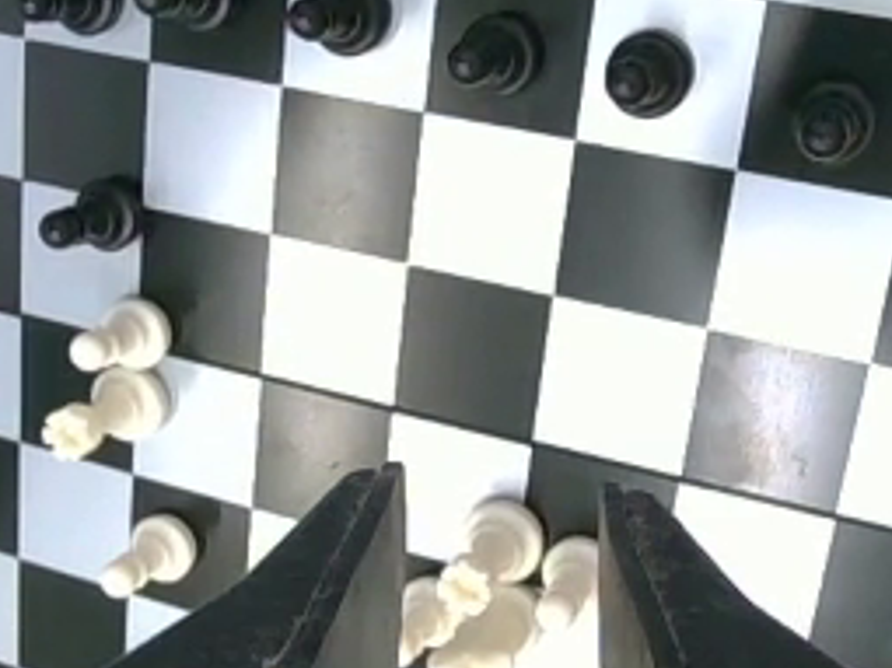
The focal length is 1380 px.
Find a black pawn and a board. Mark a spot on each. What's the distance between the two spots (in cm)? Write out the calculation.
Black pawn: pixel (648, 71), depth ≈ 25.0 cm
Board: pixel (533, 295), depth ≈ 27.6 cm
Difference in the image plane ≈ 4.5 cm
Depth difference = 27.6 − 25.0 = 2.6 cm
Straight-line distance = √(difference in the image plane² + depth difference²) = √(4.5² + 2.6²) = 5.2 cm
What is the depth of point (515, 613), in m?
0.29
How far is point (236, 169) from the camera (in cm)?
28.9
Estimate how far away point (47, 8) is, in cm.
28.3
